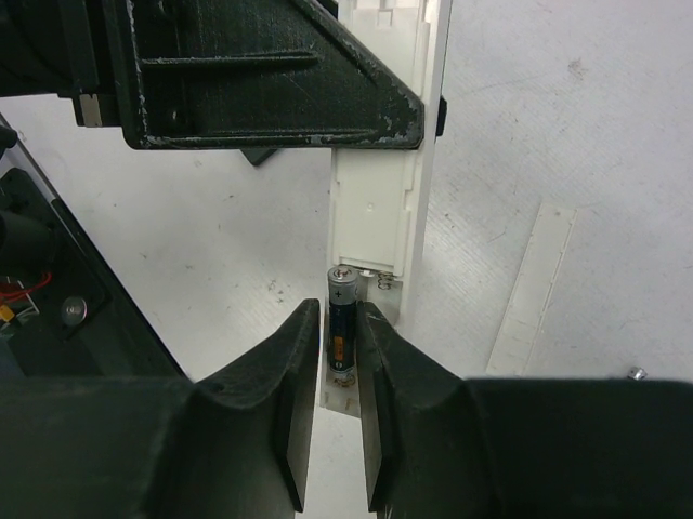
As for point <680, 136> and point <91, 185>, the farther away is point <91, 185>.
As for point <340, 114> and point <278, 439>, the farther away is point <340, 114>.
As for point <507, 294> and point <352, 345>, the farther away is point <507, 294>.
